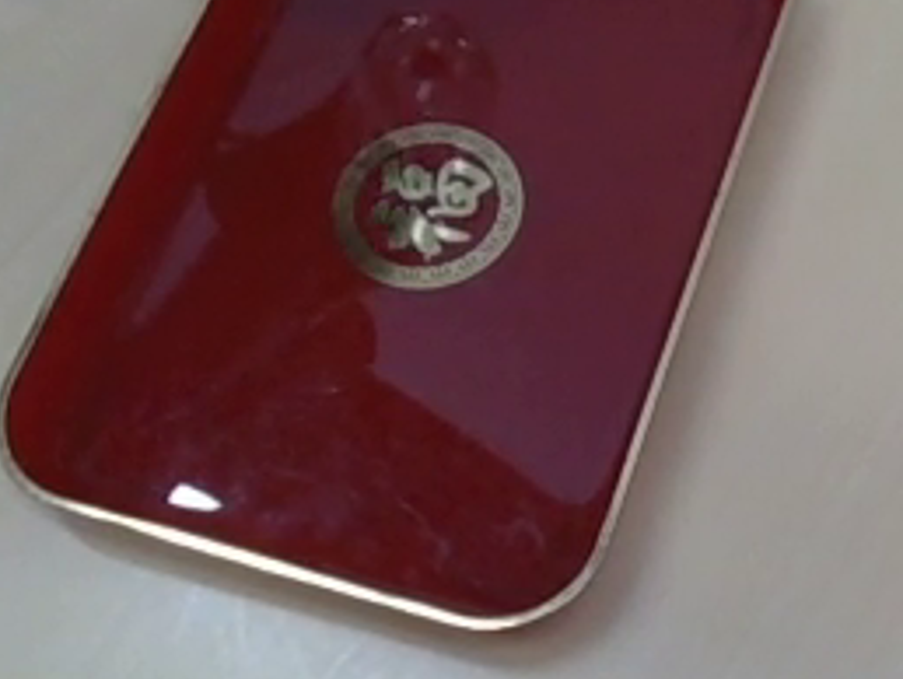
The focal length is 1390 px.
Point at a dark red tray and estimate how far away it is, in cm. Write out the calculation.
Location: (348, 348)
Edge pixels: (152, 118), (683, 297)
Size in the image = √((683 - 152)² + (297 - 118)²) = 560 px
Actual size ≈ 16.3 cm
Depth = focal length · actual size / size in the image = 1390 · 16.3 / 560 = 40.5 cm
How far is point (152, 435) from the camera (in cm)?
37.0
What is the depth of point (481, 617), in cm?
34.1
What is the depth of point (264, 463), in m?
0.367
